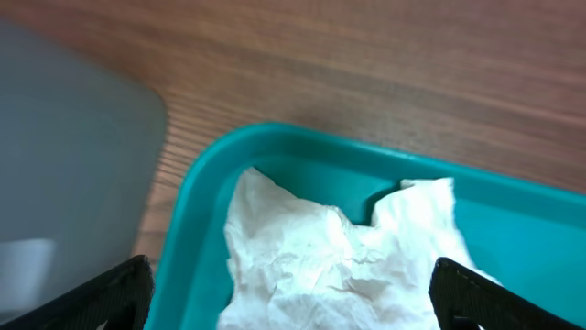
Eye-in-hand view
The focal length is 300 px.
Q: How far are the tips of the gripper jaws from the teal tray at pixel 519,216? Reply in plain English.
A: Distance from the fingertips to the teal tray: 13.3 cm.
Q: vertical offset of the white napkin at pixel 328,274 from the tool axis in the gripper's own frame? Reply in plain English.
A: The gripper should go 3.4 cm down.
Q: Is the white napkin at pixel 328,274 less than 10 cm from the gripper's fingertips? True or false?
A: true
